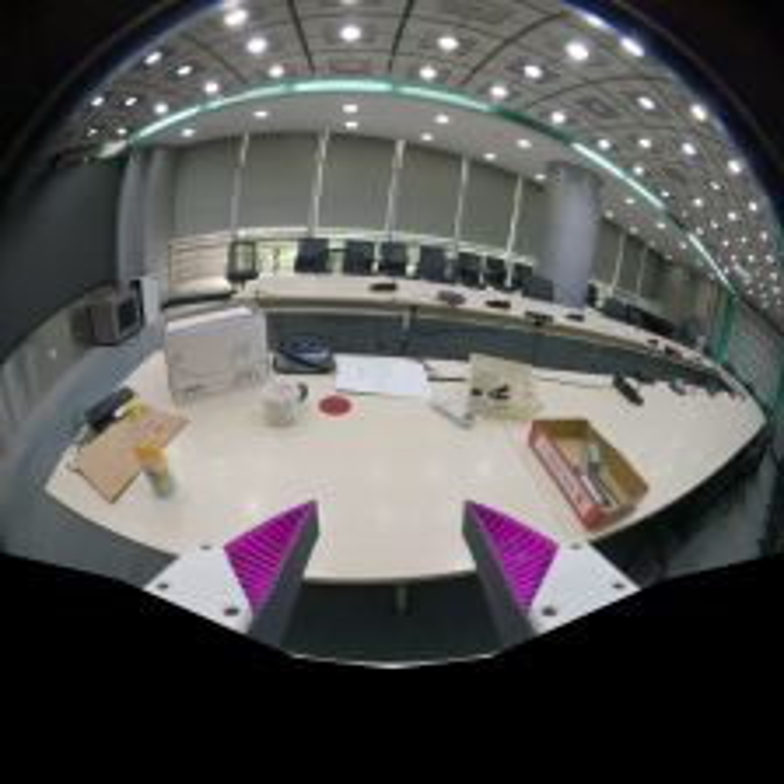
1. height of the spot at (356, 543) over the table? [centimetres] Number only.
0.0
